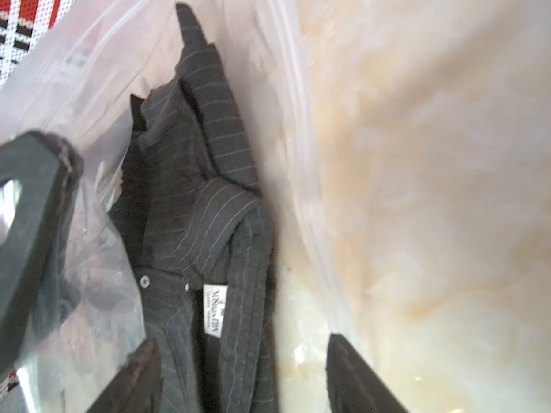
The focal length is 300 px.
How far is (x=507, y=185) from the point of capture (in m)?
0.14

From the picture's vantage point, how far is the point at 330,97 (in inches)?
7.81

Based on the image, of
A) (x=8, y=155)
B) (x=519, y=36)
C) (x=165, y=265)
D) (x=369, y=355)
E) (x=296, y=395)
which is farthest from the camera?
(x=165, y=265)

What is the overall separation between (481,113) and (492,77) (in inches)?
0.61

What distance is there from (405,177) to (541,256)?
0.06 m

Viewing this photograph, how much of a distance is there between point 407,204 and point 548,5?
3.71 inches

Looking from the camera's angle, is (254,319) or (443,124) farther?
(254,319)

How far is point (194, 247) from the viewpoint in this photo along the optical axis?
0.738ft

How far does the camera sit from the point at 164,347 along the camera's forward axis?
0.25 meters

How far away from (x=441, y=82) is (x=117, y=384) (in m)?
0.18

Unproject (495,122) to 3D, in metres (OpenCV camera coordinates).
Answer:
(0.096, -0.035, 0.145)

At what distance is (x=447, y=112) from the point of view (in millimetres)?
157

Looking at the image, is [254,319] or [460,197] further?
[254,319]

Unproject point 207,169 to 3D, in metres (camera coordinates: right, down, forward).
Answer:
(-0.054, -0.027, 0.226)

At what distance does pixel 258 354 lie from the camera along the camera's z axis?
8.01 inches

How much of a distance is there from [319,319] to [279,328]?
0.103 feet

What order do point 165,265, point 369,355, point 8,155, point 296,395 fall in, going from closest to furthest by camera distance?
point 8,155 < point 369,355 < point 296,395 < point 165,265

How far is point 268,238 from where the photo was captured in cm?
20.2

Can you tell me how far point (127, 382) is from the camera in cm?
7.4

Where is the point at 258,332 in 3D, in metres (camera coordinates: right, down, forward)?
(-0.012, 0.077, 0.200)

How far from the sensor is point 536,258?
0.437 ft

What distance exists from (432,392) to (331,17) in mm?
210

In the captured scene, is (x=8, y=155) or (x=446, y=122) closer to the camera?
(x=8, y=155)
